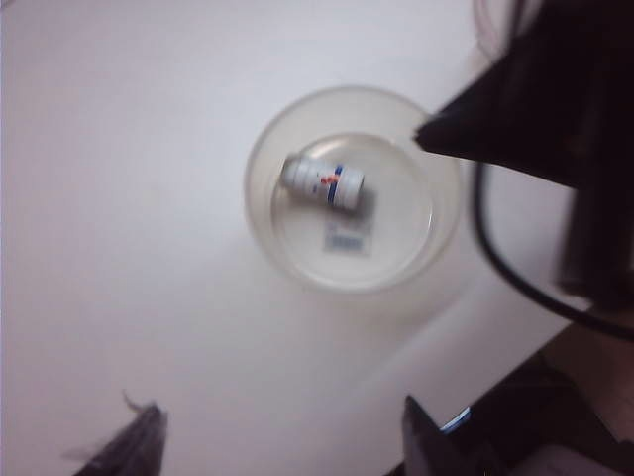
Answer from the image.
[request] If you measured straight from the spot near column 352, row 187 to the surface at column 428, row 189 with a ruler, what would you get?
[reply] 7.4 cm.
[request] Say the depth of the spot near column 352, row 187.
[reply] 34.9 cm.
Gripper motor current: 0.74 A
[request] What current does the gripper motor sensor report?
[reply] The gripper motor current is 0.74 A.
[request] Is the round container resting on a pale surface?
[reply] Yes, it is.
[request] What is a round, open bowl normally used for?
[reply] Holding food or small items
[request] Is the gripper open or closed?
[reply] The gripper is open.
